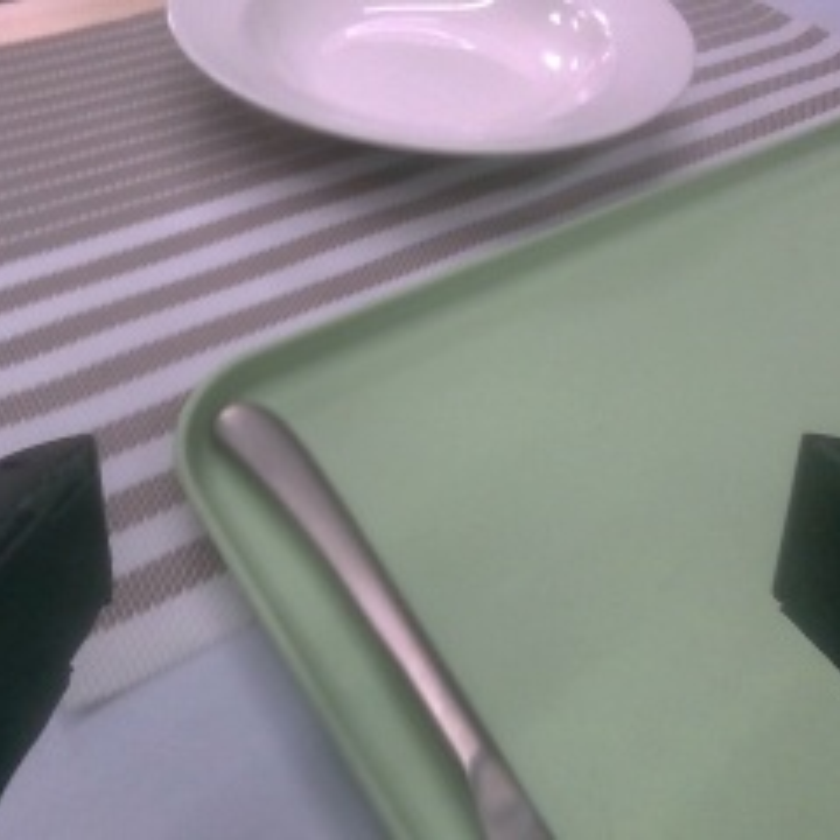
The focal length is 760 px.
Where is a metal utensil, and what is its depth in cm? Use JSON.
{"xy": [264, 446], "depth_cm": 20.0}
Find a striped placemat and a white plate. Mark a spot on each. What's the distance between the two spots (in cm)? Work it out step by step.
Striped placemat: at (124, 229), depth ≈ 25.9 cm
White plate: at (460, 78), depth ≈ 32.9 cm
Offset across the image ≈ 14.9 cm
Depth offset = 32.9 - 25.9 = 7.0 cm
Distance = √(offset across the image² + depth offset²) = √(14.9² + 7.0²) = 16.5 cm
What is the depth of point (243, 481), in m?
0.194
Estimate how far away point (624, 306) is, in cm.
24.5
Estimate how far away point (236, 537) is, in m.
0.184
